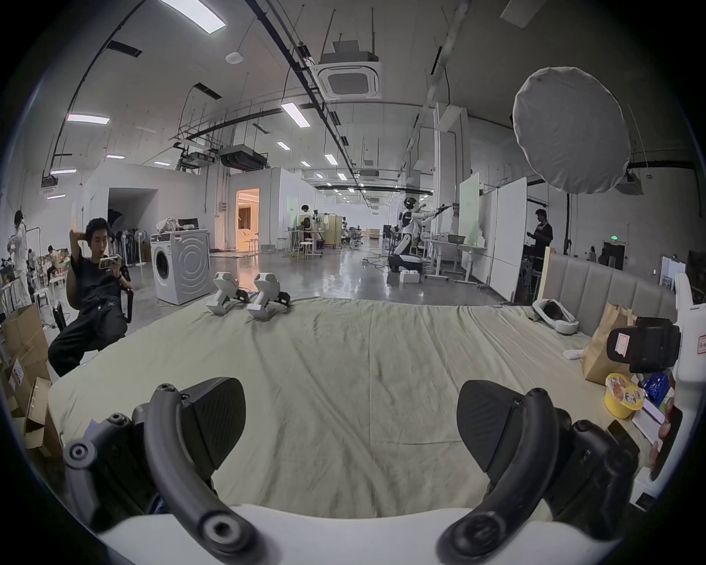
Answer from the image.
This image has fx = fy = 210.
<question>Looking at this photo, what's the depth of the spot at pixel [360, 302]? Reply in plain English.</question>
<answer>From where the picture was taken, the spot at pixel [360, 302] is about 102.5 cm away.</answer>
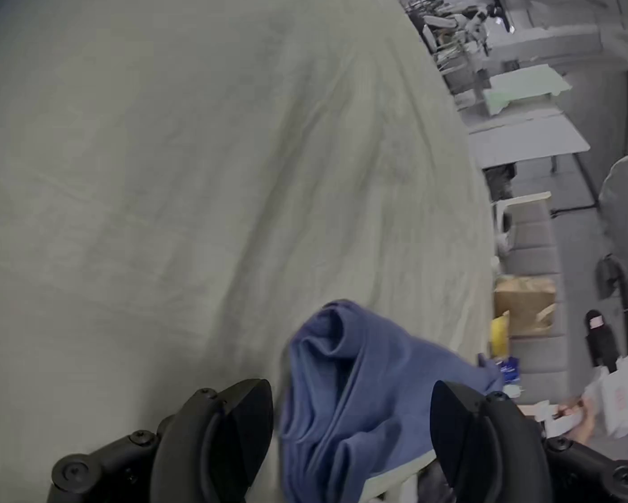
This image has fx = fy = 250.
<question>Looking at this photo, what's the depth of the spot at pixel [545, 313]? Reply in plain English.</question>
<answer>From where the picture was taken, the spot at pixel [545, 313] is about 59.1 cm away.</answer>
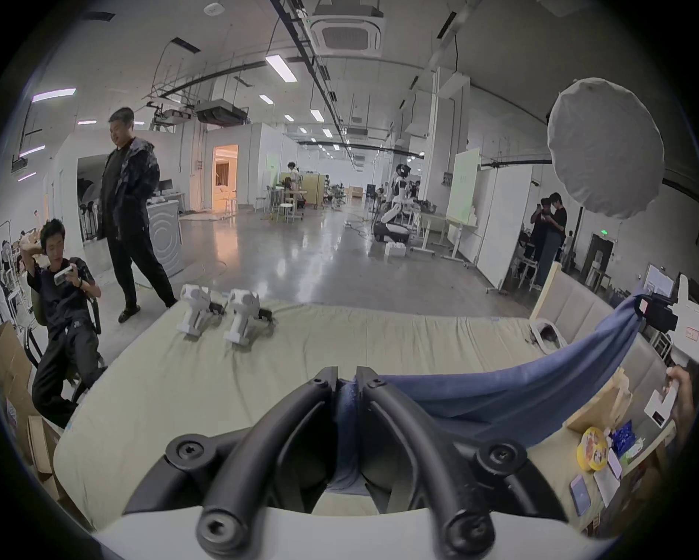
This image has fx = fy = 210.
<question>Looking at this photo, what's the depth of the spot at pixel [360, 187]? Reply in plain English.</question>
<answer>From where the picture was taken, the spot at pixel [360, 187] is about 622.1 cm away.</answer>
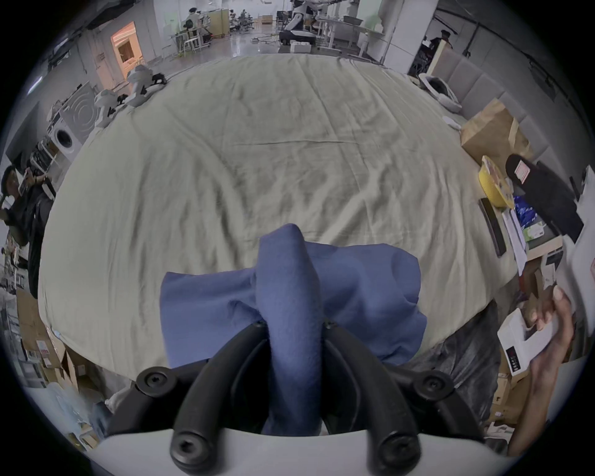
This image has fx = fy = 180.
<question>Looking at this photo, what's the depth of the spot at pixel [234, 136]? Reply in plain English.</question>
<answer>From where the picture was taken, the spot at pixel [234, 136] is about 27.1 cm away.</answer>
